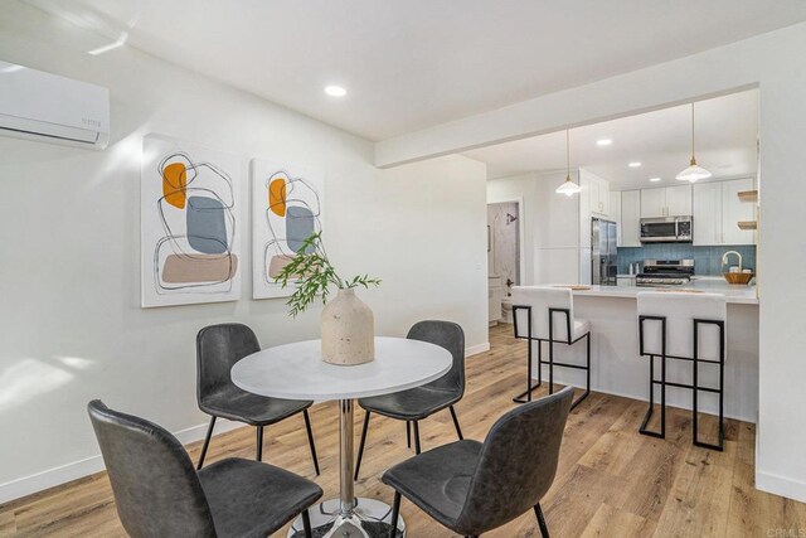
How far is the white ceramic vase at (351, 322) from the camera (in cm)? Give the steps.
Edges: (347, 288), (347, 366)
Actual size ~ 33.2 cm
Size in the image = 366 - 288 = 78 px
Focal length ~ 400 px
Depth = focal length * actual size / size in the image = 400 * 33.2 / 78 = 170.3 cm
